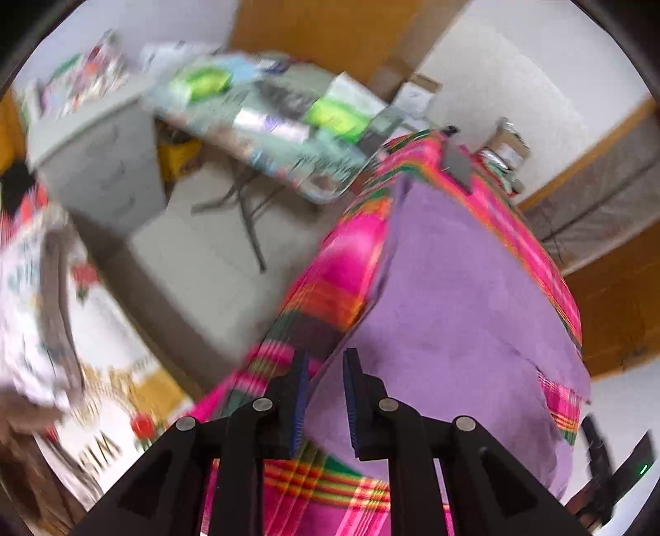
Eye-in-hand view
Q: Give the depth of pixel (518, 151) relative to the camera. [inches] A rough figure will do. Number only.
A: 35
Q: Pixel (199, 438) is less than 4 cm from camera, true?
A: no
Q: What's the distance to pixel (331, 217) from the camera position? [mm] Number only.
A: 1236
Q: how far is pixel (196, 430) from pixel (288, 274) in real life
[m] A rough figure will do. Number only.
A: 0.97
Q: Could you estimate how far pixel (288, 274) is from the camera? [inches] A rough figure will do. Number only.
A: 40
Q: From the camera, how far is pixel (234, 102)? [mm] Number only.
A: 473
